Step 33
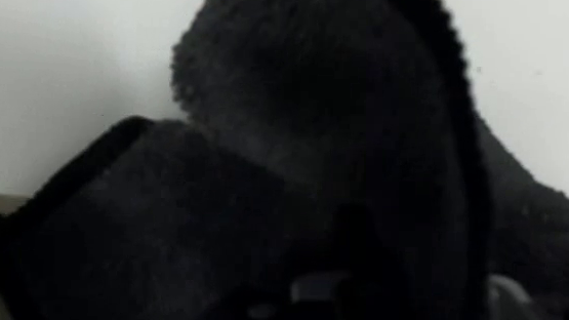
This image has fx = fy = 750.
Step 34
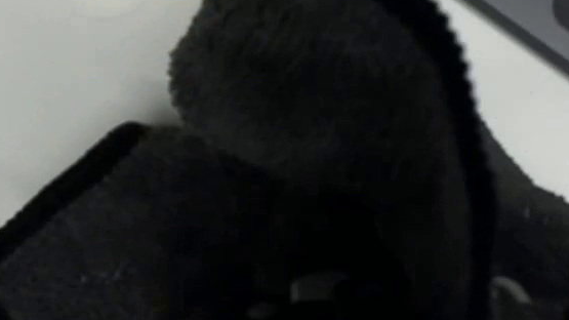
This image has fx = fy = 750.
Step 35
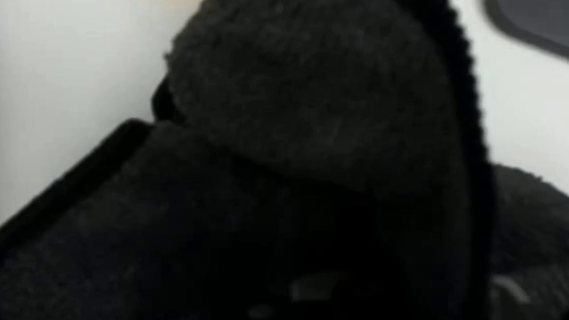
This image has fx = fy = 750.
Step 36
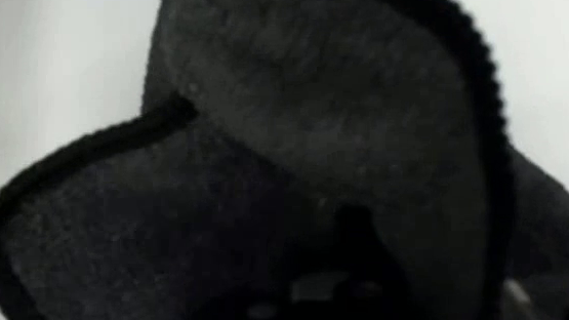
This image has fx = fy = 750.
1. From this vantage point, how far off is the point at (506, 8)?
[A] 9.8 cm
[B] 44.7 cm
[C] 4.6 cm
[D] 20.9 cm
D
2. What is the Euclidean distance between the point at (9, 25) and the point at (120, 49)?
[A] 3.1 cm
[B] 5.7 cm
A
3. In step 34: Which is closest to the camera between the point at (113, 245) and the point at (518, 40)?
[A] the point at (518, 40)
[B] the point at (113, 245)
B
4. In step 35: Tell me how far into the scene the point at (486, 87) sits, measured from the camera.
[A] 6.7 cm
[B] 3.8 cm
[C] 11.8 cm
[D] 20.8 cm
D
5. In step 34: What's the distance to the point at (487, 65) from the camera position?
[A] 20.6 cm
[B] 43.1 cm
A
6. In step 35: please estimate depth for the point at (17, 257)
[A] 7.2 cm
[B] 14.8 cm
B
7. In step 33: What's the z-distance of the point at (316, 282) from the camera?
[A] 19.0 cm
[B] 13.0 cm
B
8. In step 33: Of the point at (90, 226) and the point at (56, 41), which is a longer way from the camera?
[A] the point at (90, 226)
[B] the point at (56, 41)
B
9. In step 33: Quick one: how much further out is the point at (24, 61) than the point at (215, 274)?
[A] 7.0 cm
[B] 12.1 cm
A
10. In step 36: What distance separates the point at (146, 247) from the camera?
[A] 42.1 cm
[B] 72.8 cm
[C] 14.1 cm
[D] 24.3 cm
C
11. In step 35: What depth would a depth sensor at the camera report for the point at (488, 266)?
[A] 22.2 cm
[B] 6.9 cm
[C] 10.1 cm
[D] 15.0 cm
C
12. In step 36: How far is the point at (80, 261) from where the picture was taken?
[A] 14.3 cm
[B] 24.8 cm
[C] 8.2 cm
A
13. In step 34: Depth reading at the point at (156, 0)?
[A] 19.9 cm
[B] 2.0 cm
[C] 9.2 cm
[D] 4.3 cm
A
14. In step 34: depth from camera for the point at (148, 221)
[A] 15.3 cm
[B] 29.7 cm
A
